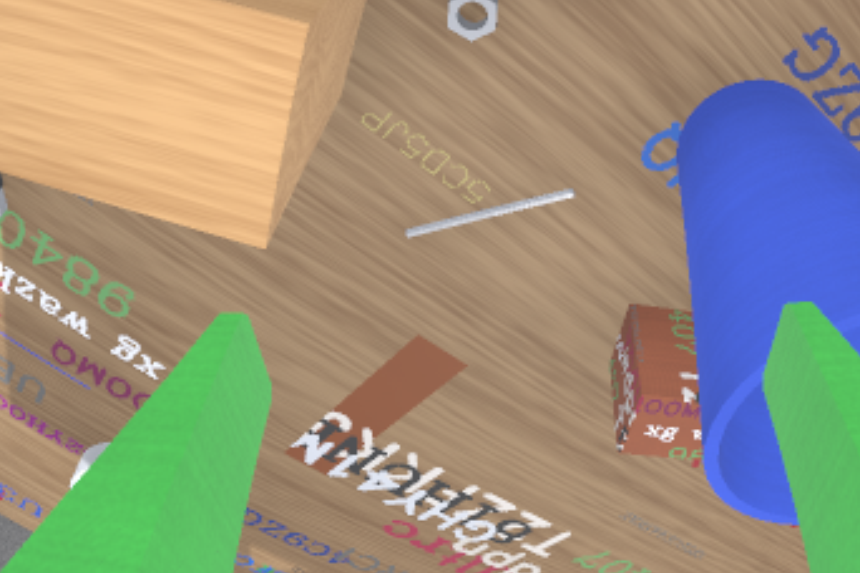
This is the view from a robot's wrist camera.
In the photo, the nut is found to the left of the gripper.
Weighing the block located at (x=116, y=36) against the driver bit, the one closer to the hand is the block.
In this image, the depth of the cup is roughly 12.7 centimeters.
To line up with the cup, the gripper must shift right.
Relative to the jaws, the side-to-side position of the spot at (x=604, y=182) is 3.0 centimeters right.
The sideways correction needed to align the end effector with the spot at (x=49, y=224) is 17.6 centimeters left.
